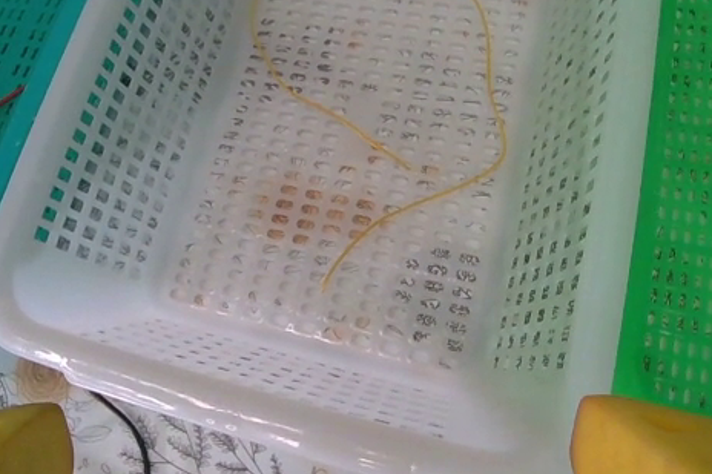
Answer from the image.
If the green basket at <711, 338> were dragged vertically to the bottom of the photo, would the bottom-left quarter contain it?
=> no
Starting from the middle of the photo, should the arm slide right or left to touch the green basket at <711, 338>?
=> right
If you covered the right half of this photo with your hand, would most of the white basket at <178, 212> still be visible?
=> yes
